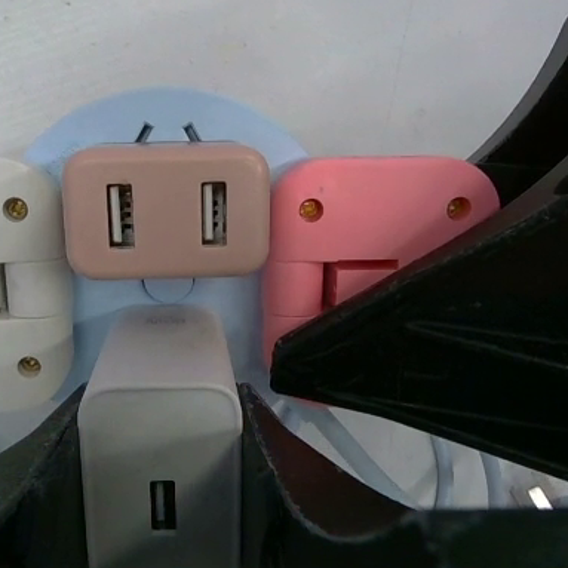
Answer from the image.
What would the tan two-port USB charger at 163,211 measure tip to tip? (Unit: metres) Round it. 0.04
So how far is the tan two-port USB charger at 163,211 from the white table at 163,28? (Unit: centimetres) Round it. 21
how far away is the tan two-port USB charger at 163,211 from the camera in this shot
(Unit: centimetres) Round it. 11
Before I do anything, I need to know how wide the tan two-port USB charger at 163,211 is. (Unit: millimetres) 27
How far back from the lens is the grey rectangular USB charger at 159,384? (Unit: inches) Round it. 4
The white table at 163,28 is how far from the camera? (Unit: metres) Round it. 0.29
